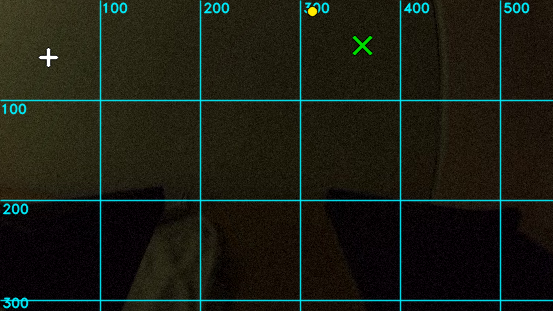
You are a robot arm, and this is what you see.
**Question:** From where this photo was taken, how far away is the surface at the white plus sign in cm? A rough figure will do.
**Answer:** 46 centimeters.

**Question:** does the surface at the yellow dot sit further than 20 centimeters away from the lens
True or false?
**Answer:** True.

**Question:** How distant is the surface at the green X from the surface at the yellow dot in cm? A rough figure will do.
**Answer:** 14 centimeters.

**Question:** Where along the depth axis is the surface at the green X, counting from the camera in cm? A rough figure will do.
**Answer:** 55 centimeters.

